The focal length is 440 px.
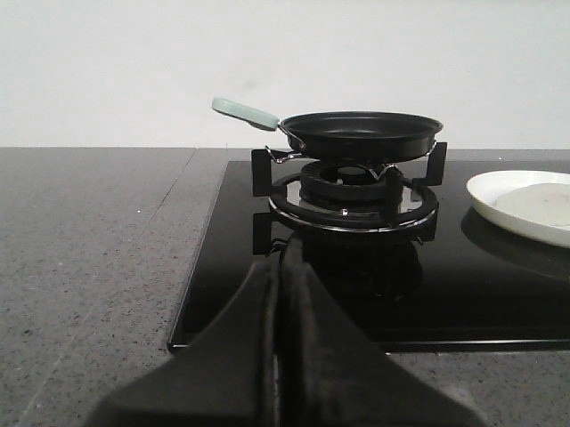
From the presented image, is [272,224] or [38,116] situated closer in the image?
[272,224]

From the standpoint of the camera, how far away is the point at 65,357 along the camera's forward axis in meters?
0.248

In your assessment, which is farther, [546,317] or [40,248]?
[40,248]

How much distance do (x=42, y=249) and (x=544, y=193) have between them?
1.679 feet

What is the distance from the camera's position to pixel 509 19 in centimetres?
67.7

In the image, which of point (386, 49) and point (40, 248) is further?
point (386, 49)

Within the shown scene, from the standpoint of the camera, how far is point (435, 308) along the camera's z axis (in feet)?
0.950

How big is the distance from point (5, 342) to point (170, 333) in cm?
9.6

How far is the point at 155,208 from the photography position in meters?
0.466

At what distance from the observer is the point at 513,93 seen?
717mm

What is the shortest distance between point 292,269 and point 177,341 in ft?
0.575

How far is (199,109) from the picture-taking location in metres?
0.702

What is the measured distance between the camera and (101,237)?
0.396 metres

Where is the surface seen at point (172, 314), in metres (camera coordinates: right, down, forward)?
(-0.074, 0.079, 0.286)

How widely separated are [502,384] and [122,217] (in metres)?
0.357

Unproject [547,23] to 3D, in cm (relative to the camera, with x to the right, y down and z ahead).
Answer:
(40.5, -26.4, 68.1)

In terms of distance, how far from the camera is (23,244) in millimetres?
384

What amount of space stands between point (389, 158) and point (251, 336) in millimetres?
321

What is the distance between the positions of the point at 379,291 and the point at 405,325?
3.9 cm

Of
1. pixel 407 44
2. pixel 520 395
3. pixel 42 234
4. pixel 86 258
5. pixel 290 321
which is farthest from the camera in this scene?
pixel 407 44

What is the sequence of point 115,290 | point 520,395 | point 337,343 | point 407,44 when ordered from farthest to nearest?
point 407,44
point 115,290
point 520,395
point 337,343

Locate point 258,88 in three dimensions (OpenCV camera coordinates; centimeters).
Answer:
(-4.3, -16.7, 69.4)

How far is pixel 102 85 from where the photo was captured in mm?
682
